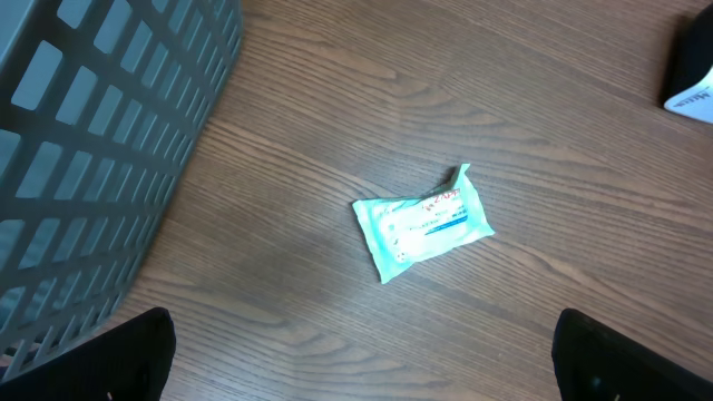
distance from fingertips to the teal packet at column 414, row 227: 260 mm
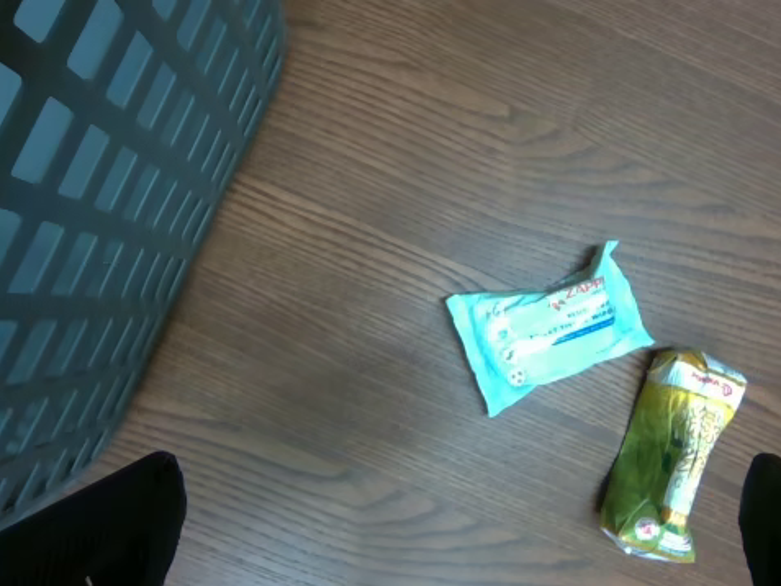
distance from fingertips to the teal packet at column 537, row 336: 261 mm
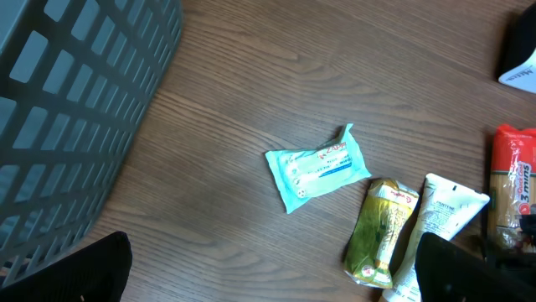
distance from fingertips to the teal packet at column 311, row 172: 259 mm
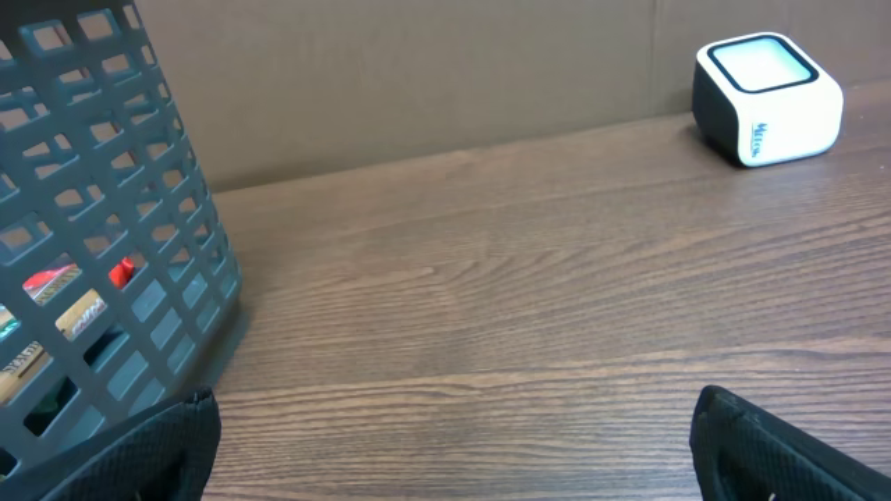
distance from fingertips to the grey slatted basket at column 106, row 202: 242 mm
